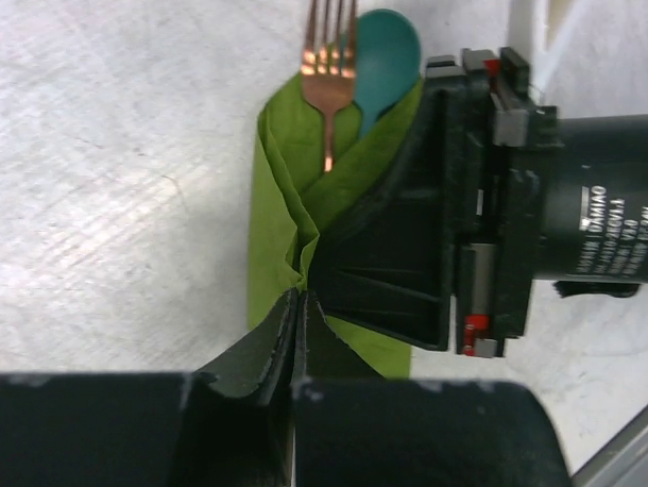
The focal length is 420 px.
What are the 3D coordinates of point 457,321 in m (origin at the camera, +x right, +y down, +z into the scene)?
(0.047, 0.028, 0.148)

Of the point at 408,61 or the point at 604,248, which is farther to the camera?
the point at 408,61

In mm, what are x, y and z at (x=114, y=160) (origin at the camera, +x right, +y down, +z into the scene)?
(-95, -38, 188)

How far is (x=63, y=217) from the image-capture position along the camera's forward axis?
0.602ft

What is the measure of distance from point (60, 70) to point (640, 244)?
229 millimetres

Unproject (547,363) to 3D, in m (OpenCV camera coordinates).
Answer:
(0.142, 0.076, 0.265)

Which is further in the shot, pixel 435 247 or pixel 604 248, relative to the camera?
pixel 435 247

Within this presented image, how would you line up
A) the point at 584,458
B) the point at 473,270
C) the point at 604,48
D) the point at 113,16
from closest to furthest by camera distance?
the point at 473,270 → the point at 113,16 → the point at 604,48 → the point at 584,458

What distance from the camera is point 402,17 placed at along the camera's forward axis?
201 millimetres

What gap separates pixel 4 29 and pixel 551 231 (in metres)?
0.226

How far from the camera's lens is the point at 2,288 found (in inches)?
7.02

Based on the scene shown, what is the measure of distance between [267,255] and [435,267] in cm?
7.3

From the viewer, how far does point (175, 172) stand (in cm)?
19.5

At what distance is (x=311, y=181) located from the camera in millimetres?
208

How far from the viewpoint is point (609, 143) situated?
12.5cm

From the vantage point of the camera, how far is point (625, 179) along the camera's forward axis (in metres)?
0.122

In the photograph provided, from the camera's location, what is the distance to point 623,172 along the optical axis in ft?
0.400

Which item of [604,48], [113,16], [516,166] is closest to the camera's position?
[516,166]

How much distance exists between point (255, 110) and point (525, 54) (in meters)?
0.126

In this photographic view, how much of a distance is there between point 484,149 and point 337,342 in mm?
70

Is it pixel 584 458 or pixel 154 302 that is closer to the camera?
pixel 154 302

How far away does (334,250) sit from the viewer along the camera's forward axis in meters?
0.169

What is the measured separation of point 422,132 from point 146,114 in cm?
13.2
